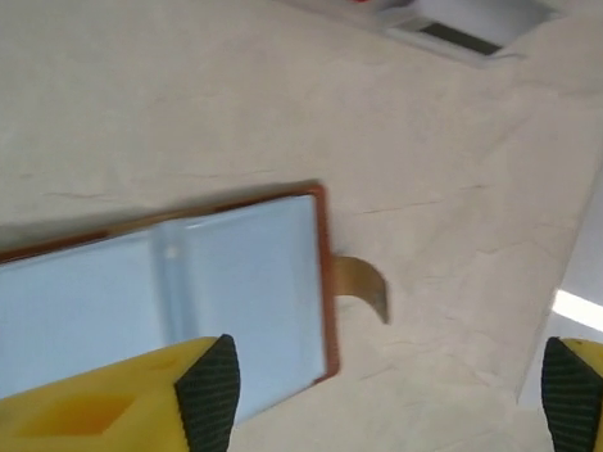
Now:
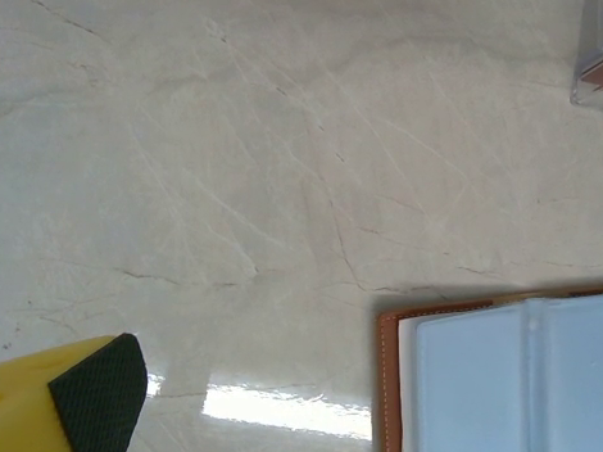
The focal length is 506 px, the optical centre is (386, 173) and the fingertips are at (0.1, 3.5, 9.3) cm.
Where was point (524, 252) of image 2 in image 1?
[150, 165]
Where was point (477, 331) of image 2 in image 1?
[86, 273]
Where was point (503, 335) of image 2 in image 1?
[126, 269]
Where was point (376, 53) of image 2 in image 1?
out of view
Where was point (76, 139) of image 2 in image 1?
out of view
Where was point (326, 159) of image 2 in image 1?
out of view
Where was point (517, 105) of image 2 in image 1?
out of view
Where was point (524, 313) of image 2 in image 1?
[155, 240]
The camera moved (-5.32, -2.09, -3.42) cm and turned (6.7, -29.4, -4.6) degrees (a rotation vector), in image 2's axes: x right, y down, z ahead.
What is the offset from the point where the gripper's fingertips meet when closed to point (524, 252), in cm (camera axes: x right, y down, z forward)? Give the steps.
In image 1: (150, 165)
Lens distortion: small
With the camera's turn undone = (150, 165) rotated by (-6.7, 29.4, 4.6) degrees = (424, 216)
Disparity in x = 424 - 524 = -100 px
Pixels from centre = 424 - 386 = 38 px
Depth = (focal length * move right - pixels from centre * move ahead) / disparity = (506 * (-5.32) - 38 * (-3.42)) / (-100) = (-2691.92 - (-129.96)) / (-100) = -2561.96 / (-100) = 25.6 cm
Right of the camera = (x - centre x) * depth / focal length = (524 - 386) * 25.6 / 506 = 7.0 cm
Down from the camera = (y - centre y) * depth / focal length = (252 - 173) * 25.6 / 506 = 4.0 cm
Offset = (right, down, depth) - fingertips = (7.0, 4.0, 25.6) - (0.1, 3.5, 9.3) = (6.9, 0.5, 16.3) cm
Would the fingertips close on that exact spot? no
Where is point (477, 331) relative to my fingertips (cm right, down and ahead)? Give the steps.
In image 1: (86, 273)
Lens distortion: small
With the camera's turn undone = (86, 273) rotated by (-6.7, 29.4, 4.6) degrees = (363, 306)
Disparity in x = 363 - 477 = -114 px
Pixels from centre = 363 - 386 = -23 px
Depth = (focal length * move right - pixels from centre * move ahead) / disparity = (506 * (-5.32) - (-23) * (-3.42)) / (-114) = (-2691.92 - 78.66) / (-114) = -2770.58 / (-114) = 24.3 cm
Right of the camera = (x - centre x) * depth / focal length = (477 - 386) * 24.3 / 506 = 4.4 cm
Down from the camera = (y - centre y) * depth / focal length = (331 - 173) * 24.3 / 506 = 7.6 cm
Offset = (right, down, depth) - fingertips = (4.4, 7.6, 24.3) - (0.1, 3.5, 9.3) = (4.3, 4.1, 15.0) cm
Would the fingertips close on that exact spot? no
